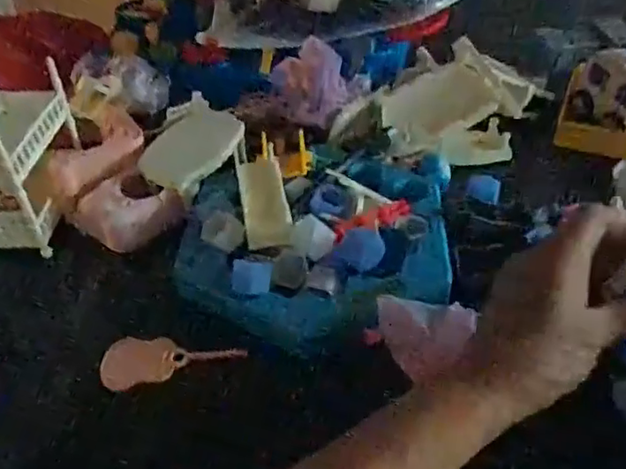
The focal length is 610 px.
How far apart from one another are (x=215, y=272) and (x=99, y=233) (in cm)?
10.0

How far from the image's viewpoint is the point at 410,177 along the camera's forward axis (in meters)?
0.508

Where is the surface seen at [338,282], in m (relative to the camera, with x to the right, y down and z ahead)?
(0.017, 0.032, 0.413)

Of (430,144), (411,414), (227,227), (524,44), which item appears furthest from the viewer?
(524,44)

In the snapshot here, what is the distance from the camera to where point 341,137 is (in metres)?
0.584

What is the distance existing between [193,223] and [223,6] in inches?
8.67

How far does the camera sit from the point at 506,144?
547mm

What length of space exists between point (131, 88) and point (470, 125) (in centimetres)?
30.8

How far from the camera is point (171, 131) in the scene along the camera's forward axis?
51.5 cm

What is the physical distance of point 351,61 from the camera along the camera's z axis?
0.586 meters

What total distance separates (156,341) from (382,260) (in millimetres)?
161

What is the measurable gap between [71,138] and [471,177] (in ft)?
1.134

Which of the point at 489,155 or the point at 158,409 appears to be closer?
the point at 158,409

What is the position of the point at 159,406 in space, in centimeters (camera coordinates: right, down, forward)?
(-9.5, 10.7, 37.8)

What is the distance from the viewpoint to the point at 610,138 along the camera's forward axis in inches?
22.23

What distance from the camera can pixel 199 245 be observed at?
17.24 inches

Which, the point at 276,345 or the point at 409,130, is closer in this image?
the point at 276,345

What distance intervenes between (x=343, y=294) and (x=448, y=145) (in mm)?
205

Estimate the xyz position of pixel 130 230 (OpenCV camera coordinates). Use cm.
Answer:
(-13.7, -0.3, 45.5)

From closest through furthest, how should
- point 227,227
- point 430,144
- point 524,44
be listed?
1. point 227,227
2. point 430,144
3. point 524,44

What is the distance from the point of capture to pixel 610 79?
57.5cm

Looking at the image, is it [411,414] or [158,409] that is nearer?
[411,414]

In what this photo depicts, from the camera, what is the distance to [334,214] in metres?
0.461
